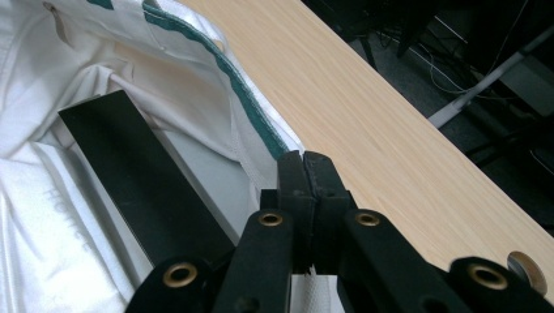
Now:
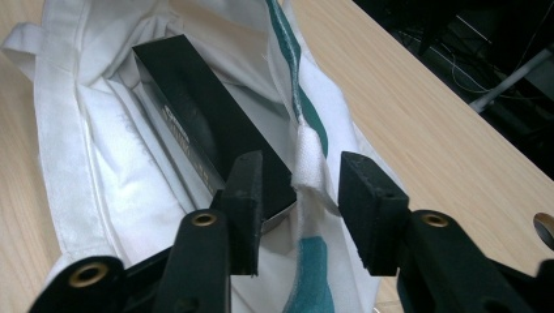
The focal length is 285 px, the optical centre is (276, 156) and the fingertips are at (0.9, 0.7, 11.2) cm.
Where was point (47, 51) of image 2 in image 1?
out of view
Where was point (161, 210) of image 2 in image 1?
[96, 306]
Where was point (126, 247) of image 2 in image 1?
out of view
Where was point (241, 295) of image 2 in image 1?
out of view
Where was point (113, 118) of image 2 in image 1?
[38, 196]
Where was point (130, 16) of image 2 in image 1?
[66, 66]
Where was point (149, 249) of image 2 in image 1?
out of view
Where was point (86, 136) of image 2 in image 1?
[3, 219]
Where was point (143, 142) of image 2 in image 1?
[76, 222]
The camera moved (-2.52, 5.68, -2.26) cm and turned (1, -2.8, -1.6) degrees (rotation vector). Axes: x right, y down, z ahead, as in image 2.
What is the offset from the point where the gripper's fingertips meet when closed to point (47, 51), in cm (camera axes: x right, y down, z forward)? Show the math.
Same point in image 1: out of view, so can't triangulate
Depth by eye ≈ 21.7 cm
Right of the camera ≈ -17.6 cm
Down from the camera ≈ -8.1 cm
Offset = (right, down, depth) − fingertips = (-17.6, -8.1, 21.7) − (0.9, 0.7, 11.2) = (-18.5, -8.8, 10.5) cm
Between the fingers? no
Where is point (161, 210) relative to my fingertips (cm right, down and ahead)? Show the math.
Same point in image 1: (96, 306)
Lens distortion: small
Corrected for the turn = (96, 306) rotated by (-1, 2.8, 1.6) degrees = (109, 303)
Shift in y = 303 − 210 = 93 px
Pixels from centre = 303 − 156 = 147 px
Depth = (focal length × move down − pixels from centre × move ahead) / shift = (285 × 5.68 − 147 × (-2.26)) / 93 = (1618.8 − (-332.22)) / 93 = 1951.02 / 93 = 21.0 cm
Right of the camera = (x − centre x) × depth / focal length = (161 − 276) × 21.0 / 285 = -8.5 cm
Down from the camera = (y − centre y) × depth / focal length = (210 − 156) × 21.0 / 285 = 4.0 cm
Offset = (right, down, depth) − fingertips = (-8.5, 4.0, 21.0) − (0.9, 0.7, 11.2) = (-9.4, 3.3, 9.8) cm
Between the fingers? no
